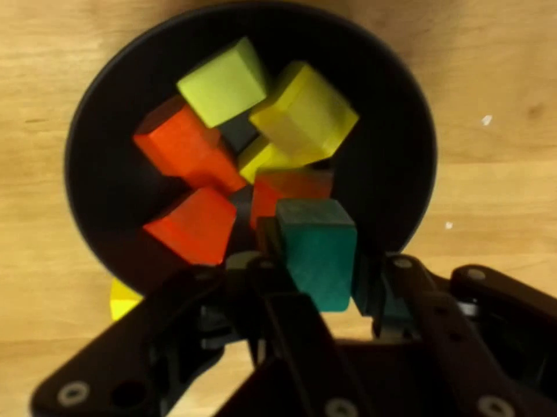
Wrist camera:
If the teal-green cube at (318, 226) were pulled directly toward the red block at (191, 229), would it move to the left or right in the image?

left

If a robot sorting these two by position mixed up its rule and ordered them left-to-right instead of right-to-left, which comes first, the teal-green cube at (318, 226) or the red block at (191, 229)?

the red block

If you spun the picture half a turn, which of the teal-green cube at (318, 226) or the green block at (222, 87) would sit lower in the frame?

the green block

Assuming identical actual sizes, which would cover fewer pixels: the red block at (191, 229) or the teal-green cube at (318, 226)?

the red block

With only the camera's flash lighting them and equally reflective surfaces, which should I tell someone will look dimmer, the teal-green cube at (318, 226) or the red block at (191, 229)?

the red block

